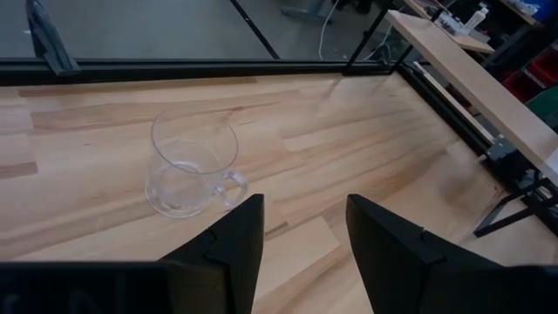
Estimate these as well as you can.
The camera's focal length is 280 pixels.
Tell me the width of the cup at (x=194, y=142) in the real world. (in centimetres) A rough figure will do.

10 centimetres

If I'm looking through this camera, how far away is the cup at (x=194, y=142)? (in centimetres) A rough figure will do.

34 centimetres

